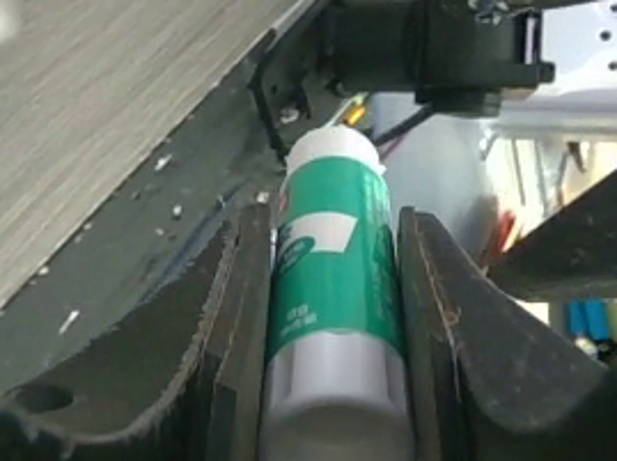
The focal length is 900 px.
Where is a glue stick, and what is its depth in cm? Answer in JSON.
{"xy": [338, 450], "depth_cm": 10.3}
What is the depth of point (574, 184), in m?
1.243
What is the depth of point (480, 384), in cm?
7.3
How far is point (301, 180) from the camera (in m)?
0.154
